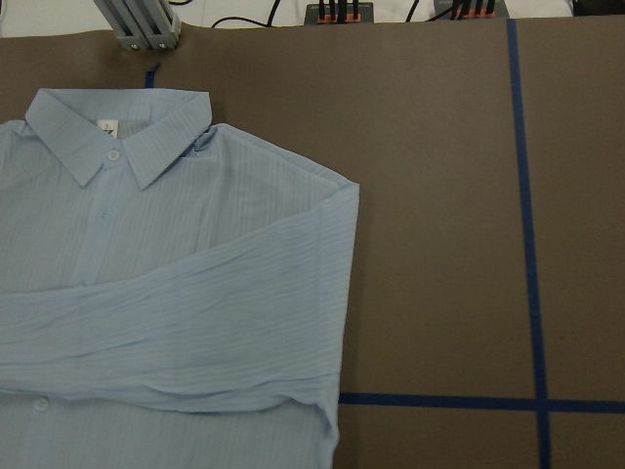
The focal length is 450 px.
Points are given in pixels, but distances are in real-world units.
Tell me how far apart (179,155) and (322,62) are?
187 mm

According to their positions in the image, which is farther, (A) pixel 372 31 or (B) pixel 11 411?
(A) pixel 372 31

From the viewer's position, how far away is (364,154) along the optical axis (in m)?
0.463

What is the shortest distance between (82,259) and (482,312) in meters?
0.391

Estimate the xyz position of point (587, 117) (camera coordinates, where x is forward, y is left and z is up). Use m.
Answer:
(0.455, -0.277, 0.117)

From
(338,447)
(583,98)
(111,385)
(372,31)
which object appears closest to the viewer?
(338,447)

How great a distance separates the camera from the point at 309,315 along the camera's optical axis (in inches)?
16.56

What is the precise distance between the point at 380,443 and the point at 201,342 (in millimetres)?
182

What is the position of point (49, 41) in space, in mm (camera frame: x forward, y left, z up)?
(537, 315, 229)

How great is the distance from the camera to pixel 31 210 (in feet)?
1.559

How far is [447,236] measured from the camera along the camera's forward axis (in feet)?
1.417

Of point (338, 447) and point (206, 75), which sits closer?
point (338, 447)

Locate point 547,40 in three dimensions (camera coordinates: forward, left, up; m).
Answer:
(0.484, -0.251, 0.207)

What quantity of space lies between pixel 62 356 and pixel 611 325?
1.647 ft

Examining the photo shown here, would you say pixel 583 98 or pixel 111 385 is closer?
pixel 111 385

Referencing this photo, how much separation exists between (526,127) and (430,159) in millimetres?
104

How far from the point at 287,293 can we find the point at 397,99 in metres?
0.235

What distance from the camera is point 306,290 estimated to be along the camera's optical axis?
42.8 cm

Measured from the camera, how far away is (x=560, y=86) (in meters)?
0.468

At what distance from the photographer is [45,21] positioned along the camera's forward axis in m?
0.676

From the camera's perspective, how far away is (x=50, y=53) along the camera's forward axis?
1.743 ft

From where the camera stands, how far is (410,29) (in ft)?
1.645

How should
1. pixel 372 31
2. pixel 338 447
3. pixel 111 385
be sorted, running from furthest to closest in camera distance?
pixel 372 31
pixel 111 385
pixel 338 447
